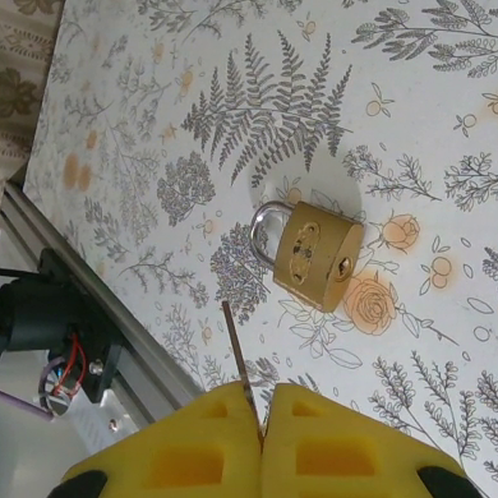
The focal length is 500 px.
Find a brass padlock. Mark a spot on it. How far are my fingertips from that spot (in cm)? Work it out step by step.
Where the fingertips would meet: at (261, 411), depth ≈ 9.3 cm
Brass padlock: at (313, 254), depth ≈ 25.0 cm
Ahead = object depth - fingertip depth = 25.0 - 9.3 = 15.7 cm
Right of the fingertips ≈ 2.8 cm
Down from the fingertips ≈ -1.9 cm
Total distance = √(ahead² + right² + down²) = √(15.7² + 2.8² + (-1.9)²) = 16.1 cm
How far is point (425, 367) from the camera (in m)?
0.219
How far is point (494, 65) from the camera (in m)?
0.209
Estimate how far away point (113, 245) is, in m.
0.449
